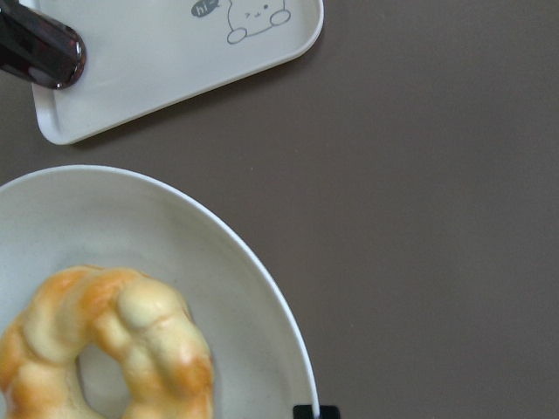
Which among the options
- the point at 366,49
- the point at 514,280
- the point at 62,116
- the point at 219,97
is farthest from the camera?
the point at 62,116

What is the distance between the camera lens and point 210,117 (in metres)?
0.360

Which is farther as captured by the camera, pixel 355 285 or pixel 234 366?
pixel 355 285

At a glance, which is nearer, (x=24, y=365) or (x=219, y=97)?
(x=24, y=365)

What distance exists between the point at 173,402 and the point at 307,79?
25.7cm

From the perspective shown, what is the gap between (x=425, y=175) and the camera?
0.985 ft

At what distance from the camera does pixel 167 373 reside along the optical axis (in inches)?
6.62

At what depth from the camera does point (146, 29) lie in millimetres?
380

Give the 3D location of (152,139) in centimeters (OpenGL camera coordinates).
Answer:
(-12.0, 6.5, -37.9)

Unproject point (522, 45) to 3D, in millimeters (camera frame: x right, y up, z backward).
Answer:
(170, 114, -282)

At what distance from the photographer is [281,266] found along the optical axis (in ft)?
1.097

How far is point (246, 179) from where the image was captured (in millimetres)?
346

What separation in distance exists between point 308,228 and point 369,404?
0.143m

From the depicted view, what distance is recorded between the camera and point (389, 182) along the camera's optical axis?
0.309m

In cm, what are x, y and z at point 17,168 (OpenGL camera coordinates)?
(-28.4, 4.2, -43.4)

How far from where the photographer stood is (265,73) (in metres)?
0.345

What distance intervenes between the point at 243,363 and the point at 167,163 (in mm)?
235

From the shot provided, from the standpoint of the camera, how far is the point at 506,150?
284mm

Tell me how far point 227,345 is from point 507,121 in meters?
0.243

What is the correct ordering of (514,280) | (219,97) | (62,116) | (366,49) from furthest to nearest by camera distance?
(62,116) → (219,97) → (366,49) → (514,280)

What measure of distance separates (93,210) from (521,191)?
0.889 feet

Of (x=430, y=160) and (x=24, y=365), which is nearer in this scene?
(x=24, y=365)

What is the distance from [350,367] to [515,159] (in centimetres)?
19.5
